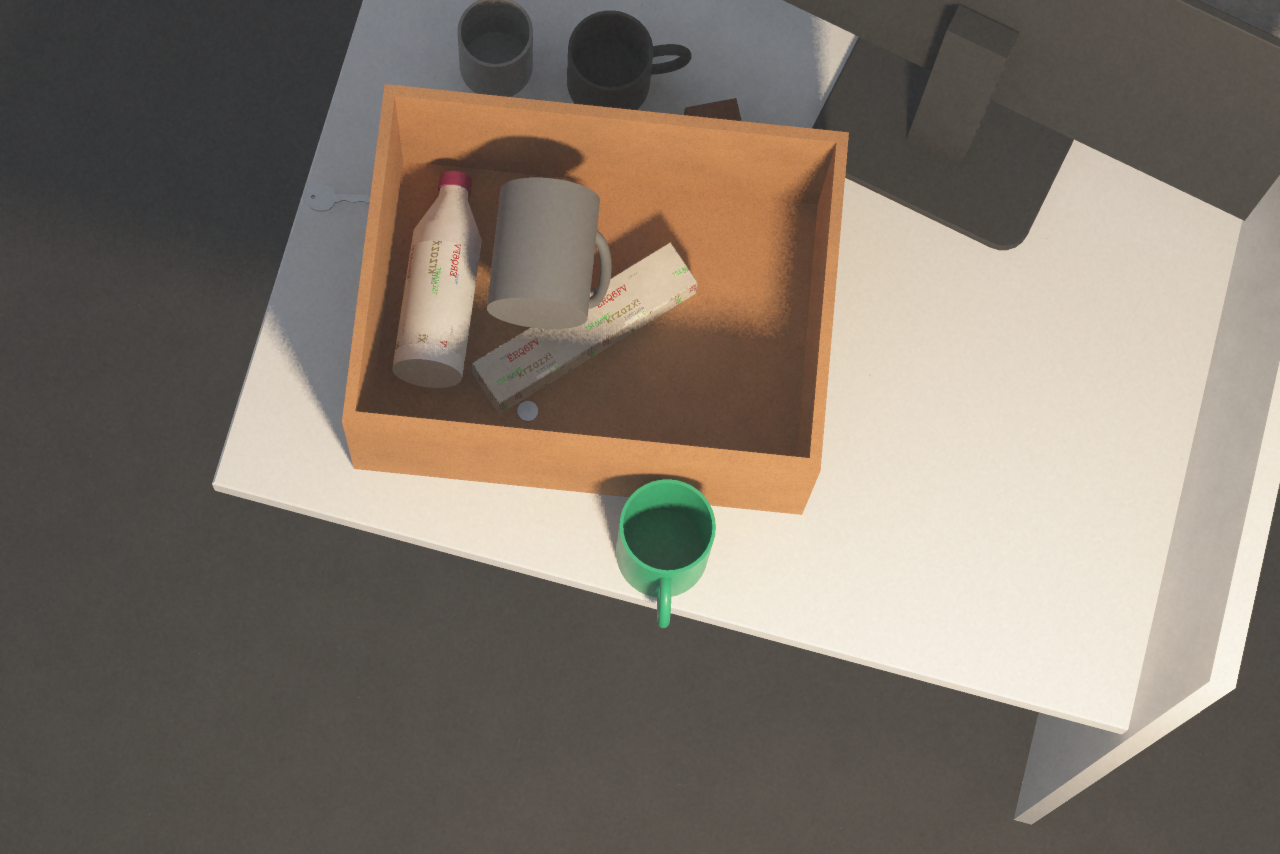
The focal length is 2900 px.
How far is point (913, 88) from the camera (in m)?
2.671
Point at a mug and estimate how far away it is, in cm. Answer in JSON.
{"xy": [665, 541], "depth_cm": 256.4}
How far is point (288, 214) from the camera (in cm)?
326.5
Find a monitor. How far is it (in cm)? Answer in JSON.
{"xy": [1047, 94], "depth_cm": 248.6}
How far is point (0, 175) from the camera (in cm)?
326.3
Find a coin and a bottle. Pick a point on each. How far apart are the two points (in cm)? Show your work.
Coin: at (527, 411), depth ~ 258.8 cm
Bottle: at (439, 289), depth ~ 254.2 cm
Difference in the image plane ~ 13.1 cm
Depth difference = 258.8 - 254.2 = 4.6 cm
Distance = sqrt(difference in the image plane**2 + depth difference**2) = sqrt(13.1**2 + 4.6**2) = 13.9 cm
